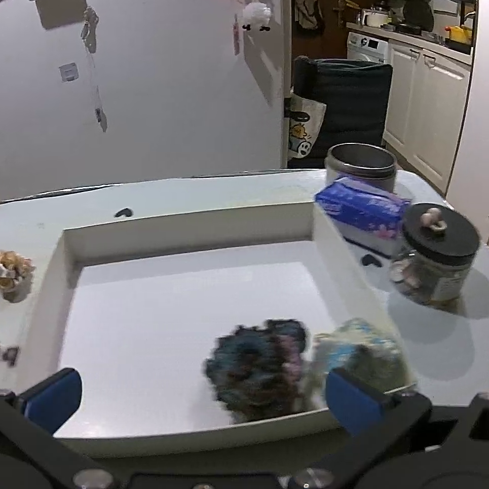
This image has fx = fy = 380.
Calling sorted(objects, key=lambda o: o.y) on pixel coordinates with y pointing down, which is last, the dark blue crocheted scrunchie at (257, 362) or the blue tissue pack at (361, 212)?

the dark blue crocheted scrunchie

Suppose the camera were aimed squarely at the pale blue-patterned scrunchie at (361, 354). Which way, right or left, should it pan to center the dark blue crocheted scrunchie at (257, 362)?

left

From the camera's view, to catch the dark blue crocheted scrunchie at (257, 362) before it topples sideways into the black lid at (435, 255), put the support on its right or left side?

right

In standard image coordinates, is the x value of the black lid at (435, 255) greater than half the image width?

yes

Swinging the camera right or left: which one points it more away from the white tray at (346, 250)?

left

